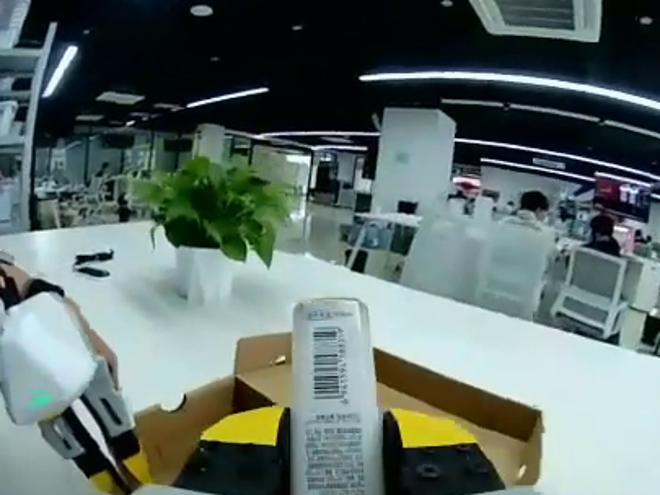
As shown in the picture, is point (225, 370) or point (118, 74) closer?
point (225, 370)

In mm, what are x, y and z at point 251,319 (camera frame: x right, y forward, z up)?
(-162, 692, -151)

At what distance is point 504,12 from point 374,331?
8.500 ft

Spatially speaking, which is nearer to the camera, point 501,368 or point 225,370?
point 225,370

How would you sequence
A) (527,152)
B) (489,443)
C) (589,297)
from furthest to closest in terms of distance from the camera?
(527,152)
(589,297)
(489,443)

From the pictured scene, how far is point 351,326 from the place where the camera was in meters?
0.122

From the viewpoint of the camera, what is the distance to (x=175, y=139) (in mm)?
5238

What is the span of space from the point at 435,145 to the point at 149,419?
19.103ft

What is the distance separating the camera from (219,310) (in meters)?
0.714

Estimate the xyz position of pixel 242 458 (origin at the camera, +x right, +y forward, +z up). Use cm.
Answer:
(-2.2, 7.4, -5.4)

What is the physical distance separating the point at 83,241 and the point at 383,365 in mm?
1277

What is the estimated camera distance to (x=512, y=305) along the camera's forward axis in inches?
35.72

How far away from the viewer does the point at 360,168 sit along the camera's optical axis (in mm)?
5496

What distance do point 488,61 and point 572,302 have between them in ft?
8.530

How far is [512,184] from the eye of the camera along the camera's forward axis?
4.815 m

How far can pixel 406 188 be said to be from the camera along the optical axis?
5.603m

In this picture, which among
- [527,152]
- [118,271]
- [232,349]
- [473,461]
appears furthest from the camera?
[527,152]

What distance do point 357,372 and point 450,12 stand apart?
10.374 ft

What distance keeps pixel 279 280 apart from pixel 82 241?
33.93 inches

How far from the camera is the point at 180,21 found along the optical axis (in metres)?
2.715

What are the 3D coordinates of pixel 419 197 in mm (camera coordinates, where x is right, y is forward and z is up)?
(1494, 5567, 832)

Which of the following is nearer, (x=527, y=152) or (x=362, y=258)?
(x=362, y=258)

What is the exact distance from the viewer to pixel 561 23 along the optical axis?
170.4cm
